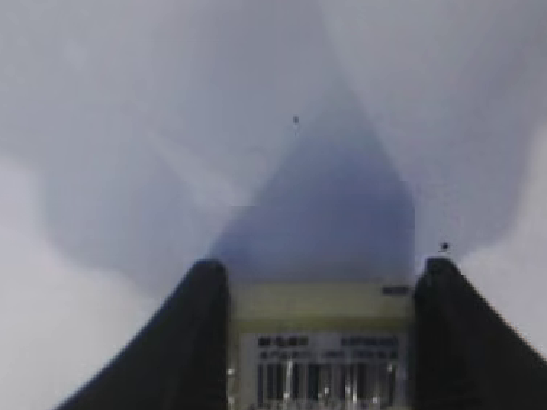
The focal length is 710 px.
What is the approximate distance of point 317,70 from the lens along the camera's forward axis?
114 millimetres

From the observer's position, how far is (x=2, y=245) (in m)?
0.129

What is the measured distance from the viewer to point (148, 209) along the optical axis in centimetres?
12.6

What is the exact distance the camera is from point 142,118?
0.389ft

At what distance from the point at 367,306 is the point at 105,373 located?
1.80 inches

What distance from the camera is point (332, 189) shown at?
124 millimetres

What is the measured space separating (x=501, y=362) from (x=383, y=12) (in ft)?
0.182

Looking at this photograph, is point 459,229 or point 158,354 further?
point 459,229

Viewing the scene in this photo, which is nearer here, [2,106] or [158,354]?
[158,354]

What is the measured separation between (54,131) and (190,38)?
0.028 m

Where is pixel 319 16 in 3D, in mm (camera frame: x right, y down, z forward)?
(7, -30, 110)

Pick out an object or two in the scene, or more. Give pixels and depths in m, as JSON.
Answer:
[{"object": "pale yellow eraser", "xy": [318, 371], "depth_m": 0.116}]

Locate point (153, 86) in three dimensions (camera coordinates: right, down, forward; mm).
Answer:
(-20, -19, 116)

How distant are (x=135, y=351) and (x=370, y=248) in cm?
5.2

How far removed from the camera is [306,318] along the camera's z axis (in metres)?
0.115

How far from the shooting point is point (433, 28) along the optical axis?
11.1cm

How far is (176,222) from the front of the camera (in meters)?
0.127

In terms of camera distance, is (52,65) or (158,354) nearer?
(158,354)
